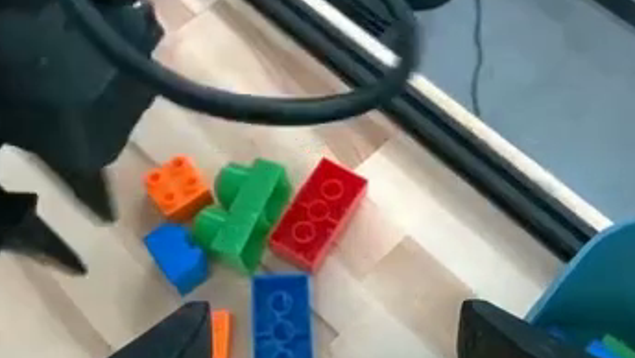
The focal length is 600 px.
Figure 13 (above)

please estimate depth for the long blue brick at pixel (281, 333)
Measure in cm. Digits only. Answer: 32.3
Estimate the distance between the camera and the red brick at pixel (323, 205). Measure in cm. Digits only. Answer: 35.3
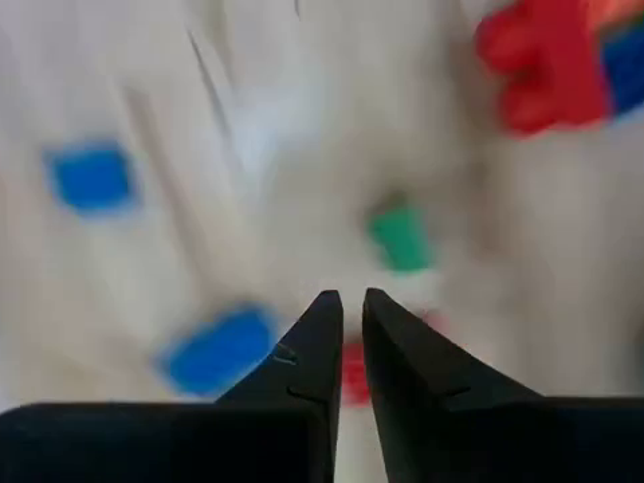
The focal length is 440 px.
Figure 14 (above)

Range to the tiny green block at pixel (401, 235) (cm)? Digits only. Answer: 20.8
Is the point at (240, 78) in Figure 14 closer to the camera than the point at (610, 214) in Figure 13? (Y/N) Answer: Y
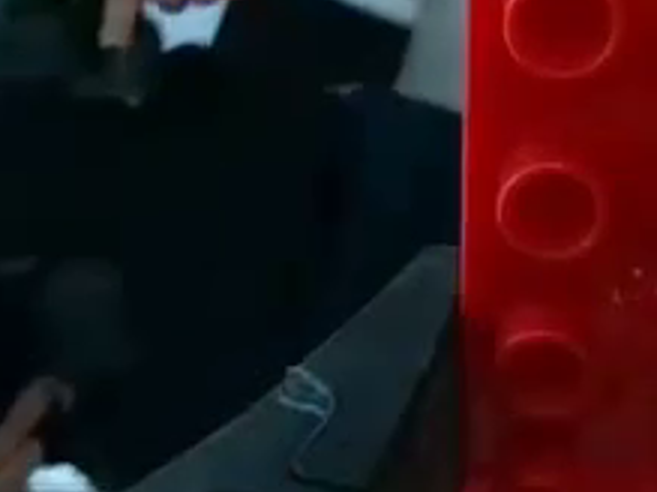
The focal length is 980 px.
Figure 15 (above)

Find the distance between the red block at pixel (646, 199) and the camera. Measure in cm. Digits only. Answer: 7.8
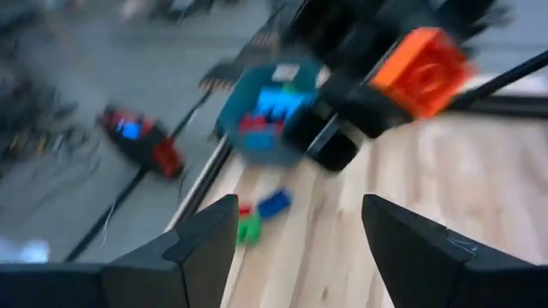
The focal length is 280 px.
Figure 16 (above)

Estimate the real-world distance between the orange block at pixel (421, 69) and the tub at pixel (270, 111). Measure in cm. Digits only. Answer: 53.0
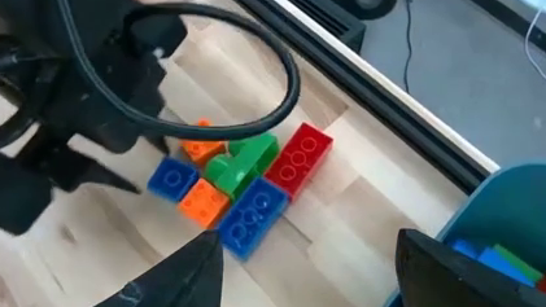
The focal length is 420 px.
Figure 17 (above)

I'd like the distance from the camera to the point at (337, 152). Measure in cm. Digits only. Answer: 38.5
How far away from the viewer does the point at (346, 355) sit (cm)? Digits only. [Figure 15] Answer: 8.0
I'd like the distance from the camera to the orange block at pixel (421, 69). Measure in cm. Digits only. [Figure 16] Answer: 13.3
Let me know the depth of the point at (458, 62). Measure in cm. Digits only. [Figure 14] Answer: 21.3
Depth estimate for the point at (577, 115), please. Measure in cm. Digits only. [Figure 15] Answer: 7.6
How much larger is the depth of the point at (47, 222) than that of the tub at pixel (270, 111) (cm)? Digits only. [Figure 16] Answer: 105.9
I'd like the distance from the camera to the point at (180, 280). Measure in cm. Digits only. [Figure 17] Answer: 7.4
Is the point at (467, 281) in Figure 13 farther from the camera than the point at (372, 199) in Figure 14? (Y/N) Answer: Y
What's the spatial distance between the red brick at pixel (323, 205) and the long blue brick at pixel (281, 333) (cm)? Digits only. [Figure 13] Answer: 7.8
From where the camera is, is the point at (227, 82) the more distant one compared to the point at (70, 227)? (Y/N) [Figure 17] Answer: Y
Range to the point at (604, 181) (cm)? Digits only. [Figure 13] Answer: 133.1
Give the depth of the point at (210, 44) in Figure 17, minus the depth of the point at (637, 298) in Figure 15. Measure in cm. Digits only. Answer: 36.3
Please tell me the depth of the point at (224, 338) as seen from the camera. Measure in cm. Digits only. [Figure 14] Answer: 23.9
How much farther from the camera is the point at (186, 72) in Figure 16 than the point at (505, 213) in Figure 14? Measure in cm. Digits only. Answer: 265.8
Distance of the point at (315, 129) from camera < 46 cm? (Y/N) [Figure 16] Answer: Y
